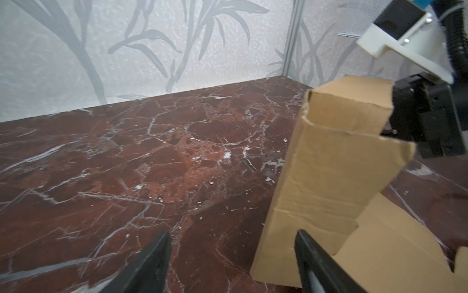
Looking down the gripper's axis, the fingertips are behind the plain tan cardboard paper box at pixel <342, 164> by 0.3 in.
Pointing the fingers straight at the plain tan cardboard paper box at pixel <342, 164> calls for a shift of 2.2 in to the right and 1.7 in up.
